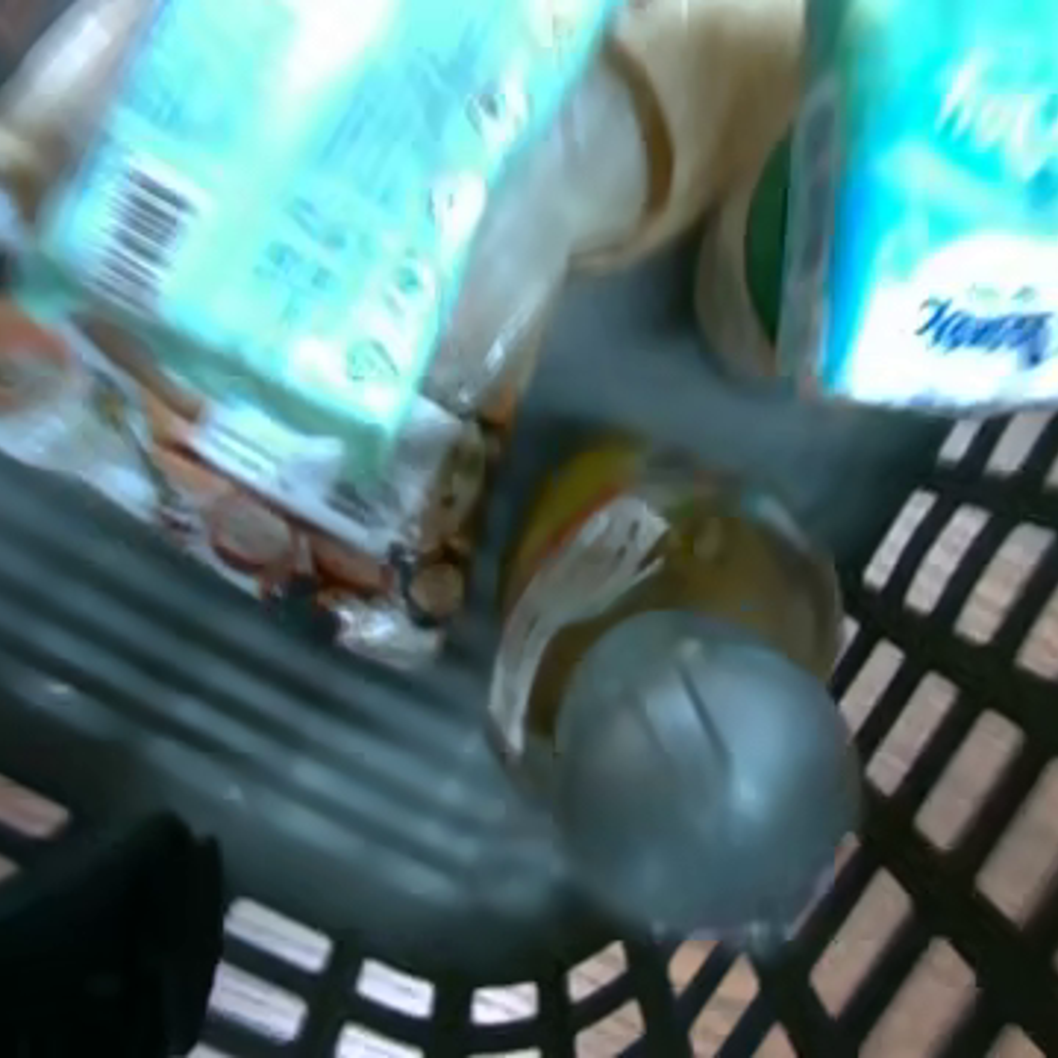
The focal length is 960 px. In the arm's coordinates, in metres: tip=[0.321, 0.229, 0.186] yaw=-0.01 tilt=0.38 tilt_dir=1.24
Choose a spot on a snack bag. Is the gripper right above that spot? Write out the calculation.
Snack bag: pixel (268, 518)
Where the gripper would land: (631, 834)
Gap right in the picture: about -0.079 m
Gap up in the picture: about 0.021 m
Picture right, in the arm's axes = (cos(yaw), sin(yaw)) = (cos(-0.01), sin(-0.01)) = (1.000, -0.010)
Picture up, in the arm's axes = (-sin(yaw), cos(yaw)) = (0.010, 1.000)
Move = gap right * picture right + gap up * picture up = -0.079 * (1.000, -0.010) + 0.021 * (0.010, 1.000) = (-0.079, 0.022) m
New position = tip + move = (0.321, 0.229) + (-0.079, 0.022) = (0.242, 0.251) m
Length of the move = sqrt((-0.079)^2 + 0.022^2) = 0.082 m
Lined up (within 0.02 m)? 0.082 >= 0.02, so no
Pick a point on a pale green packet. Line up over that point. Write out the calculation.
Pale green packet: pixel (292, 207)
Where the gripper would land: (631, 834)
Gap right in the picture: about -0.063 m
Gap up in the picture: about 0.093 m
Picture right, in the arm's axes = (cos(yaw), sin(yaw)) = (cos(-0.01), sin(-0.01)) = (1.000, -0.010)
Picture up, in the arm's axes = (-sin(yaw), cos(yaw)) = (0.010, 1.000)
Move = gap right * picture right + gap up * picture up = -0.063 * (1.000, -0.010) + 0.093 * (0.010, 1.000) = (-0.062, 0.094) m
New position = tip + move = (0.321, 0.229) + (-0.062, 0.094) = (0.259, 0.323) m
Length of the move = sqrt((-0.062)^2 + 0.094^2) = 0.113 m
Lined up before moving (within 0.02 m)? 0.113 >= 0.02, so no
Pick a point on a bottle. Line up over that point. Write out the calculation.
Bottle: pixel (677, 736)
Where the gripper would land: (631, 834)
Gap right in the picture: about 0.005 m
Gap up in the picture: about 0.010 m
Picture right, in the arm's axes = (cos(yaw), sin(yaw)) = (cos(-0.01), sin(-0.01)) = (1.000, -0.010)
Picture up, in the arm's axes = (-sin(yaw), cos(yaw)) = (0.010, 1.000)
Move = gap right * picture right + gap up * picture up = 0.005 * (1.000, -0.010) + 0.010 * (0.010, 1.000) = (0.005, 0.010) m
New position = tip + move = (0.321, 0.229) + (0.005, 0.010) = (0.326, 0.239) m
Length of the move = sqrt(0.005^2 + 0.010^2) = 0.011 m
Lined up before moving (within 0.02 m)? 0.011 < 0.02, so yes
